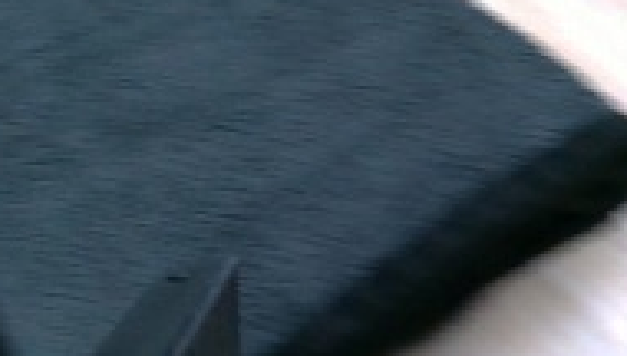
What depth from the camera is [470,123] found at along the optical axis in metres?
0.16

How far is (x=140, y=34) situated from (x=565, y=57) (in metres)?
0.12

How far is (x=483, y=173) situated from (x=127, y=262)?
0.08 meters

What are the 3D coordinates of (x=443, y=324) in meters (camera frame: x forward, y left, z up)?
(0.150, -0.028, -0.032)

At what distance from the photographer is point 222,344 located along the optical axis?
87 mm

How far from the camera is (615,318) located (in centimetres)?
14.6

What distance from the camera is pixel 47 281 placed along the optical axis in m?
0.16

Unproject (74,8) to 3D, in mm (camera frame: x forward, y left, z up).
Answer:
(230, 72, 51)

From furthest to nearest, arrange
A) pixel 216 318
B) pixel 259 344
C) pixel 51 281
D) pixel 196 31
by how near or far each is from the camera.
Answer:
pixel 196 31 > pixel 51 281 > pixel 259 344 > pixel 216 318

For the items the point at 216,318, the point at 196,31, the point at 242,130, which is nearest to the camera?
the point at 216,318

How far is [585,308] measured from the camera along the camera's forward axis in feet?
0.49

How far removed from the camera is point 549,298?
15.1 cm

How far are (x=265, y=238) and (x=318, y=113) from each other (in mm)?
39

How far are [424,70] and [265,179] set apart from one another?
0.157ft

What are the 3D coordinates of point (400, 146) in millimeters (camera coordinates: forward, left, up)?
(166, -20, 7)

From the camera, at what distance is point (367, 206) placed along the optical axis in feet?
0.52

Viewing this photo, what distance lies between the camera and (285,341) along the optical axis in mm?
139

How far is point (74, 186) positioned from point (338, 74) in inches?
2.81

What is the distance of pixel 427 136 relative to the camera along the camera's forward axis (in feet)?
0.54

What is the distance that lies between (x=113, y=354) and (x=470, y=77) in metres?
0.12

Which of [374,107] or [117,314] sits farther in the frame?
[374,107]

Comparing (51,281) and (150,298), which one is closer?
(150,298)

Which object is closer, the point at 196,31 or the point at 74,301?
the point at 74,301
